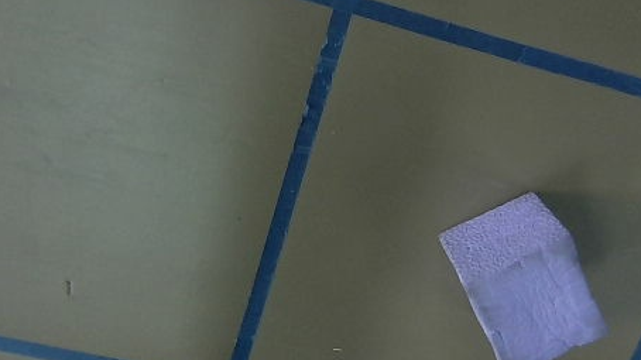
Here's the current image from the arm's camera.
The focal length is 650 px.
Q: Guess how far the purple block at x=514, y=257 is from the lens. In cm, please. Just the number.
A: 31.6
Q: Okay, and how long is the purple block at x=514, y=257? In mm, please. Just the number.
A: 80
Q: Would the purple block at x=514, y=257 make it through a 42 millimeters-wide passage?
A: no
